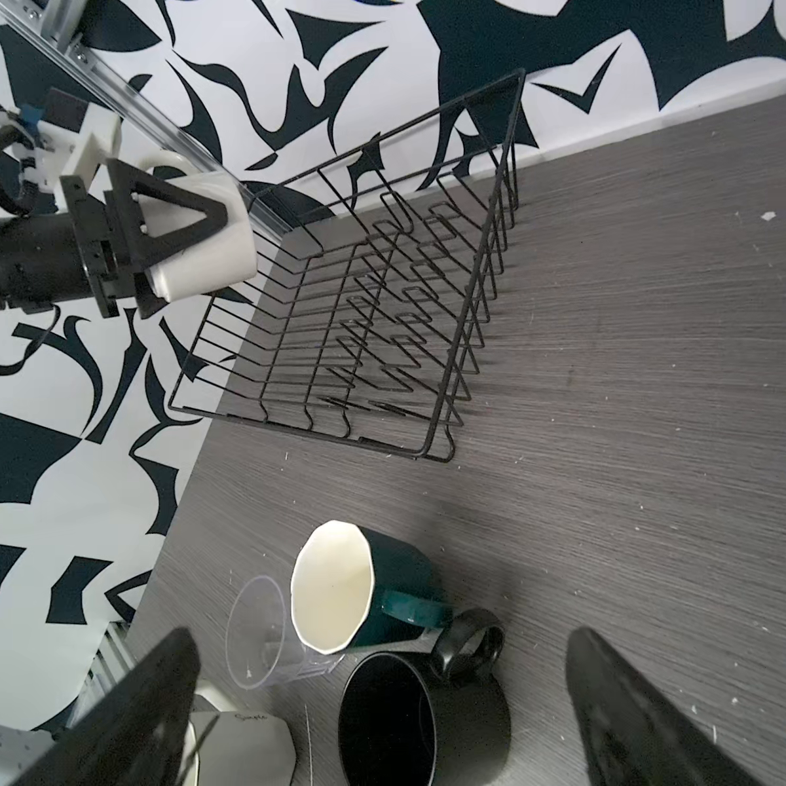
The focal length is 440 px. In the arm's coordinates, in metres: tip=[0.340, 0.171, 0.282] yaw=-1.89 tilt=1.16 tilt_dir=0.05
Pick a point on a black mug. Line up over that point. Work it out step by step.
Black mug: pixel (395, 751)
Spot straight below the gripper: (669, 677)
Offset right in the picture ≈ -0.178 m
Offset up in the picture ≈ -0.042 m
Picture right, in the arm's axes = (cos(yaw), sin(yaw)) = (cos(-1.89), sin(-1.89)) = (-0.314, -0.949)
Picture up, in the arm's axes = (-sin(yaw), cos(yaw)) = (0.949, -0.314)
Move = offset right × picture right + offset up × picture up = -0.178 × (-0.314, -0.949) + (-0.042) × (0.949, -0.314) = (0.016, 0.182) m
New position = tip + move = (0.340, 0.171) + (0.016, 0.182) = (0.356, 0.353) m
Length of the move = √(0.016² + 0.182²) = 0.183 m
Lined up to begin with (within 0.02 m)? 0.183 ≥ 0.02, so no
